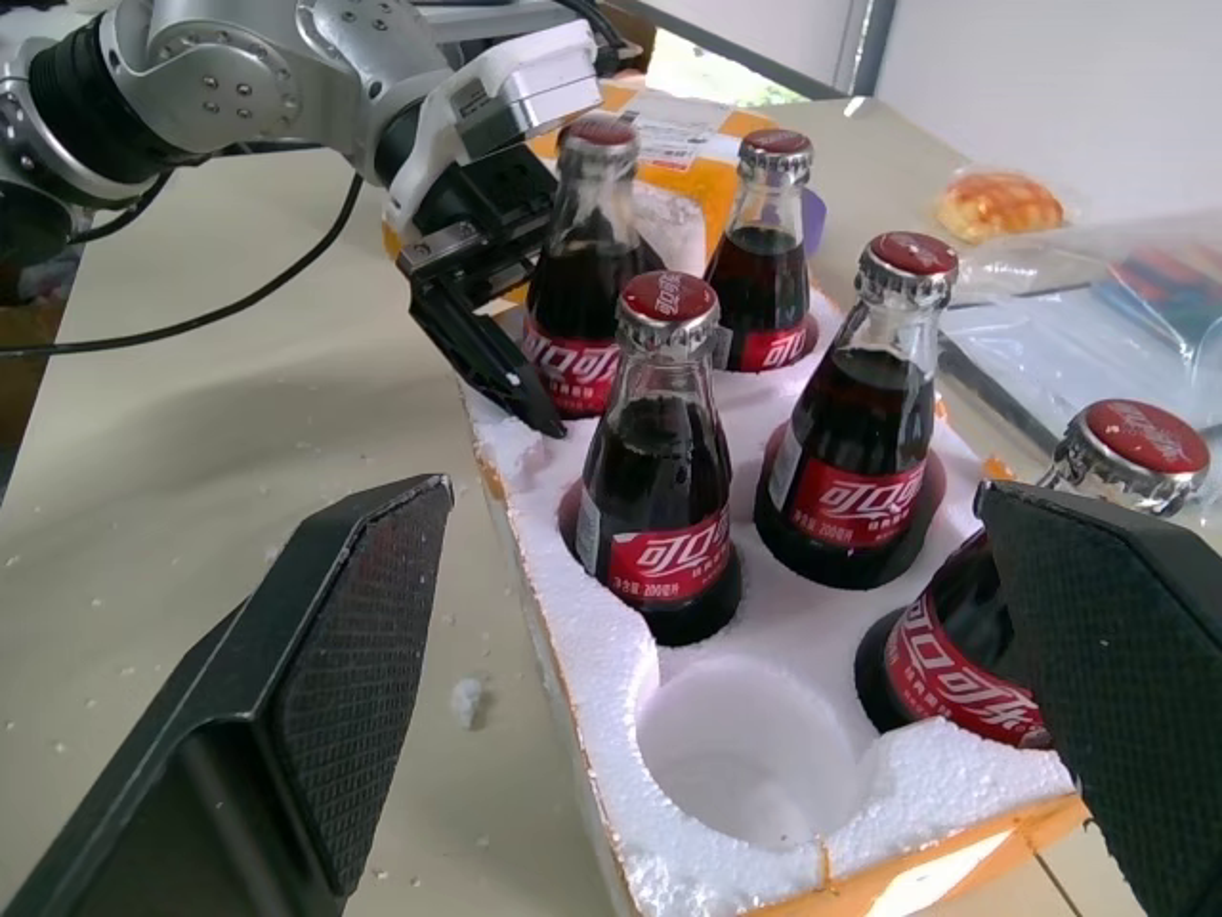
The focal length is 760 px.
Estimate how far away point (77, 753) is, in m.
0.296
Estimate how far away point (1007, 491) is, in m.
0.097
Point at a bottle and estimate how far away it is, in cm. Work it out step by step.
Position in the image: (842, 478)
Edges: (831, 584), (874, 239)
Size in the image = sqrt((874 - 831)**2 + (584 - 239)**2) = 348 px
Actual size ~ 11.9 cm
Depth = focal length * actual size / size in the image = 760 * 11.9 / 348 = 26.0 cm
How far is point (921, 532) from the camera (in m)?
0.269
